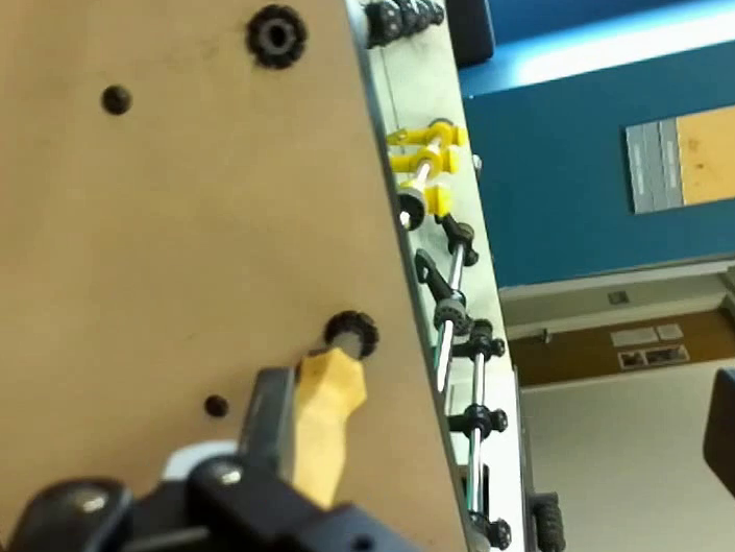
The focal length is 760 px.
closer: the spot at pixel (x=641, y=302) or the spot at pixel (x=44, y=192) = The spot at pixel (x=44, y=192)
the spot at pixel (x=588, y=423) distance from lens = 402.0cm
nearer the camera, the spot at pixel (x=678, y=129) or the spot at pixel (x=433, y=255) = The spot at pixel (x=433, y=255)
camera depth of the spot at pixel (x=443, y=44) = 99.3cm
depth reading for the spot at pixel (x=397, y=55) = 96.5cm
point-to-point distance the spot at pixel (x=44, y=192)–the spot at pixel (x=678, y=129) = 175.7cm
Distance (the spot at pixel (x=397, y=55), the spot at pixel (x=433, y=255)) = 25.1cm
